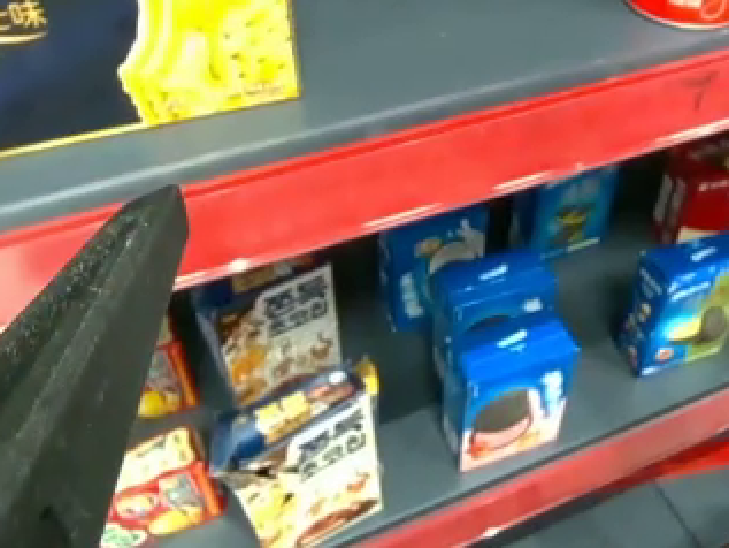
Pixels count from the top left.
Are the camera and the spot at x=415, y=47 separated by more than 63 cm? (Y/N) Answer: N
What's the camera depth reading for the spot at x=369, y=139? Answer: 32 cm
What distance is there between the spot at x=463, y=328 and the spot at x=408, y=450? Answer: 13 cm
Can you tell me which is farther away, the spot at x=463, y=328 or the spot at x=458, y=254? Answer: the spot at x=458, y=254
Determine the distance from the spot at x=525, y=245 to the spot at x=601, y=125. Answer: 45 cm
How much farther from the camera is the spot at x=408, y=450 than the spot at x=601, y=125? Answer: 32 cm
